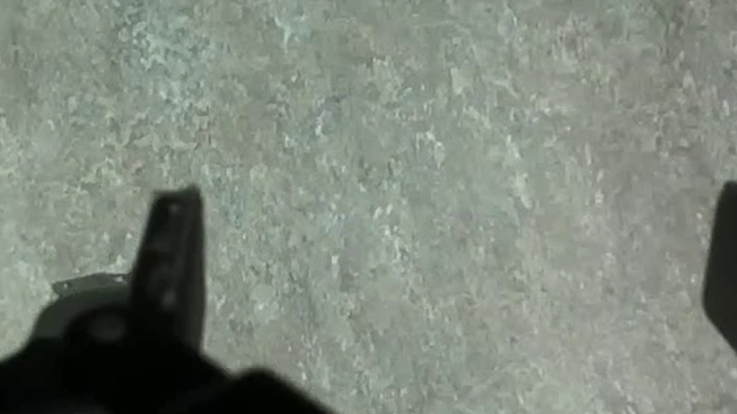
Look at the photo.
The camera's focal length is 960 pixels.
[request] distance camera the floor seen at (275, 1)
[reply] The distance from the camera to the floor seen at (275, 1) is 35.4 in.
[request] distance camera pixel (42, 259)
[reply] The distance from the camera to pixel (42, 259) is 39.7 in.
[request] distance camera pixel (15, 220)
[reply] The distance from the camera to pixel (15, 220) is 39.2 in.
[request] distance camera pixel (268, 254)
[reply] The distance from the camera to pixel (268, 254) is 38.7 in.
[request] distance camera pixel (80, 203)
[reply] The distance from the camera to pixel (80, 203) is 38.7 in.
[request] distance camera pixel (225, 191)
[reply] The distance from the camera to pixel (225, 191) is 38.0 in.
